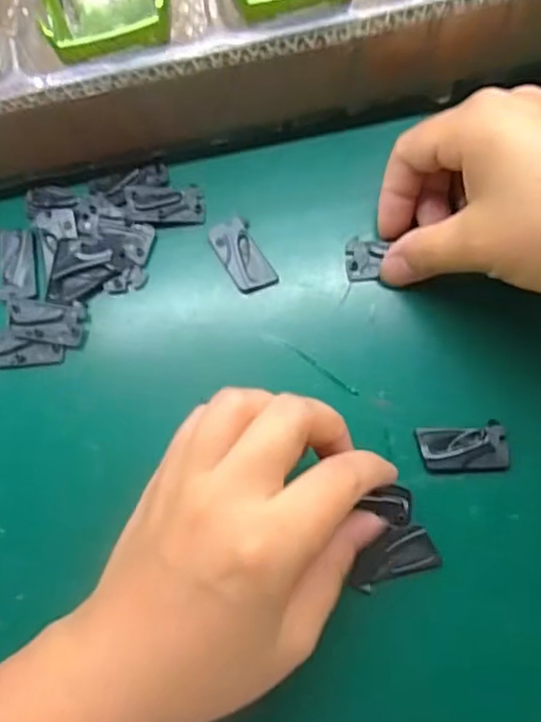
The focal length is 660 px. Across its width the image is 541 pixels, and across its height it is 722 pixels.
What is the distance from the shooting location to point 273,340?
0.278m

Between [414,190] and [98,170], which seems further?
[98,170]

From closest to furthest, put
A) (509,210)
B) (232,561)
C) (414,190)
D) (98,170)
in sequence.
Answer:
(232,561), (509,210), (414,190), (98,170)

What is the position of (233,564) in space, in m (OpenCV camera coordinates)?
(-0.011, 0.059, 0.190)

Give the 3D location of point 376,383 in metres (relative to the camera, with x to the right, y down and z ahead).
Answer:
(0.044, 0.009, 0.272)

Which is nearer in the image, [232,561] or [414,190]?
[232,561]

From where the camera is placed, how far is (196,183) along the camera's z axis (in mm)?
293

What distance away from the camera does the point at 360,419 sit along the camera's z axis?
10.55 inches

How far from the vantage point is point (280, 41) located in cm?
25.2

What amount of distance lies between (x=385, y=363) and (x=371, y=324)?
1.7cm

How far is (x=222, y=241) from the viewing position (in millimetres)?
284

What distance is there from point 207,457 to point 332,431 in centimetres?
4.4

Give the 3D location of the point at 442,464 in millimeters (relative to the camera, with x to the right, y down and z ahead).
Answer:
(67, 41, 261)

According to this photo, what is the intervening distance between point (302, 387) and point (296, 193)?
0.087 meters

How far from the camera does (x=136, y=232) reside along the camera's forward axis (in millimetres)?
286

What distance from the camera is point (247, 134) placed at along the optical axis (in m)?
0.290

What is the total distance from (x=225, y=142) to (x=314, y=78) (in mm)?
49

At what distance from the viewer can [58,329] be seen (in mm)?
279

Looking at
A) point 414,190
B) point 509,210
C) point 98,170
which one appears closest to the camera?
point 509,210

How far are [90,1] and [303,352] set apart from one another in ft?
0.635

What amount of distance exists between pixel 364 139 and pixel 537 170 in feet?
0.320

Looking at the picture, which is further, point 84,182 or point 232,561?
point 84,182

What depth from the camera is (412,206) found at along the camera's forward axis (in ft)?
0.889
